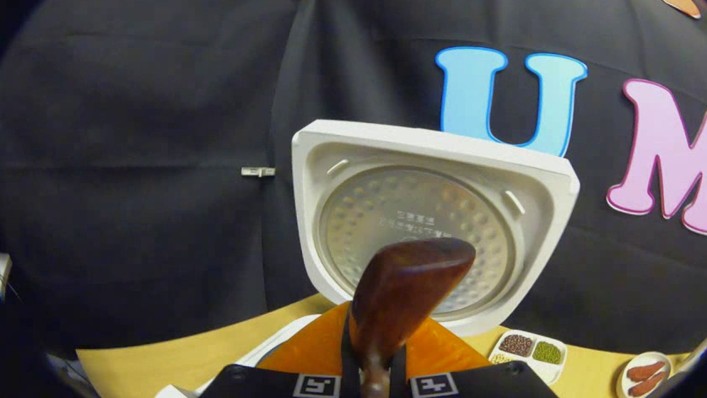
From where the picture was taken, the point at (202, 239) is about 81.7cm away.
The scene depth at the point at (449, 71) is 51.3cm.
Going straight from the point at (449, 71) to the point at (569, 67) covers 28.0cm.
In the real scene, the point at (320, 341) and the point at (321, 52) are separated by 76.4cm, point to point.
Measured from the camera, the point at (321, 52) is 64.6cm away.
Between the point at (483, 227) and the point at (240, 97), the one that comes first in depth is the point at (483, 227).
The point at (320, 341) sits 9.8cm from the camera.
